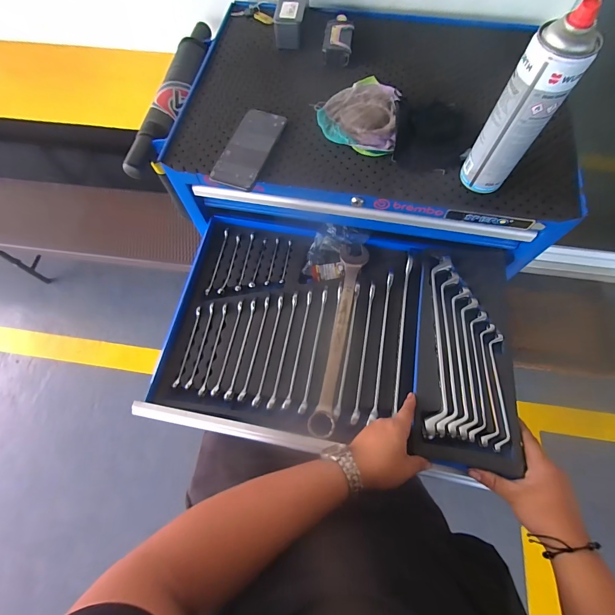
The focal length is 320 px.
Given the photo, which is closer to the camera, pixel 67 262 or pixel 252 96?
pixel 252 96

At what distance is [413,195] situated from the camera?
506 millimetres

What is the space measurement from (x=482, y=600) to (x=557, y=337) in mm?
1228

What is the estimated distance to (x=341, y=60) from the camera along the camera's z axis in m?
0.598

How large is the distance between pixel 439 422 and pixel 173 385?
437mm

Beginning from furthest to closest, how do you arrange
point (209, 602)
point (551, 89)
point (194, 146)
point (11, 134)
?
point (11, 134) > point (194, 146) > point (551, 89) > point (209, 602)

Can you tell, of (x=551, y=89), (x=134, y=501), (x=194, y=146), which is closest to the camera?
(x=551, y=89)

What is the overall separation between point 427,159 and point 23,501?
177.3cm

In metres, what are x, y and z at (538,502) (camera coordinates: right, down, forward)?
(0.285, 0.241, 0.397)

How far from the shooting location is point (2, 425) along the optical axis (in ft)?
4.481

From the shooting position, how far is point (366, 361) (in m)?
0.565

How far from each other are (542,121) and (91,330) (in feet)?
5.832

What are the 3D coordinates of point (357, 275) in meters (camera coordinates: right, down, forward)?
(0.095, -0.060, 0.611)

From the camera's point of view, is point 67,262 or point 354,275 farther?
point 67,262

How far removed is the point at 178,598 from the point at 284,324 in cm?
39.1

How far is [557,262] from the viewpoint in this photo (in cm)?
151.4

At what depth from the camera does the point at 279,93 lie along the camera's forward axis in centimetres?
58.7

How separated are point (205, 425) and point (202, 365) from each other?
0.369 feet

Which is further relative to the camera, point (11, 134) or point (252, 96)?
point (11, 134)

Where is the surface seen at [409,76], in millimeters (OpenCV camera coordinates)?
(189, -429, 598)

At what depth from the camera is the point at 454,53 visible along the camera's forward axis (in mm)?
606

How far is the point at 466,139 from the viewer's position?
535 millimetres

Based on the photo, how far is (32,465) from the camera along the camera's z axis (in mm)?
1266
